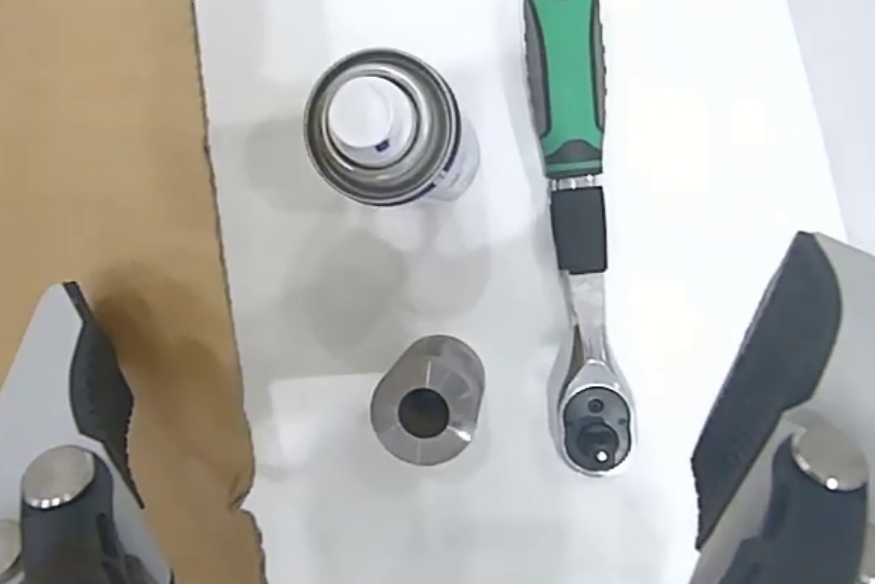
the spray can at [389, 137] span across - 45 millimetres.
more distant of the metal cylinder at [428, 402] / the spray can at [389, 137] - The metal cylinder.
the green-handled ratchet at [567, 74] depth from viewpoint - 251 millimetres.
